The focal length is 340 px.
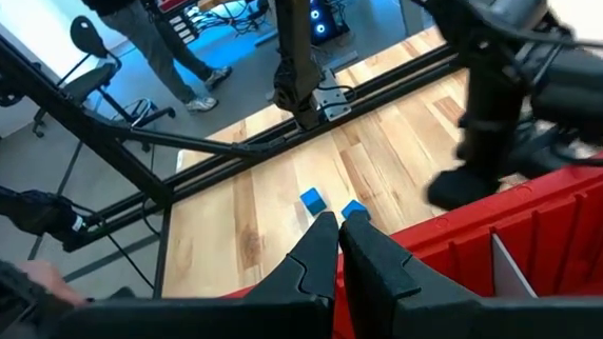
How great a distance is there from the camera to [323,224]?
3.67 inches

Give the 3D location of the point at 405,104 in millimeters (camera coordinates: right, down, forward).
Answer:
(204, -127, 665)

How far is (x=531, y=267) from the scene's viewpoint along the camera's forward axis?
11.80 inches

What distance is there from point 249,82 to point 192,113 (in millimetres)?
537

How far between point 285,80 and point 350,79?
0.252 m

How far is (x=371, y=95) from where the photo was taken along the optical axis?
70.8cm

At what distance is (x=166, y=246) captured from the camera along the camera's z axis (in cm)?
68.4

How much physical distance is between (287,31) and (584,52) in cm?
35.3

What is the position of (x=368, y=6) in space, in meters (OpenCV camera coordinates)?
(0.565, -1.370, 2.845)

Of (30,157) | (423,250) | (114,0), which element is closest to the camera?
(423,250)

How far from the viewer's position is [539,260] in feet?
0.971

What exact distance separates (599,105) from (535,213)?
0.107m

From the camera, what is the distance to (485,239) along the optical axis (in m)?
0.258

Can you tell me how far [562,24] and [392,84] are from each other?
1.344 feet

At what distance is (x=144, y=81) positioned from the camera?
3.575m

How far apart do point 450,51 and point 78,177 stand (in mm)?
3195

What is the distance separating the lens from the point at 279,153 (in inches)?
28.60

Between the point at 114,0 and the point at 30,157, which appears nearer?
the point at 114,0

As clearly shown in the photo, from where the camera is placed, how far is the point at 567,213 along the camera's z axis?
0.264 meters

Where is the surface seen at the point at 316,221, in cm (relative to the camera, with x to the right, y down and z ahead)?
(0.4, 1.4, 9.5)

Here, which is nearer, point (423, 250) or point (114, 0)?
point (423, 250)

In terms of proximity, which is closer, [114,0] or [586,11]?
[586,11]

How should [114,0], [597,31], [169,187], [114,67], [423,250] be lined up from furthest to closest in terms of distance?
[114,67] → [114,0] → [169,187] → [597,31] → [423,250]
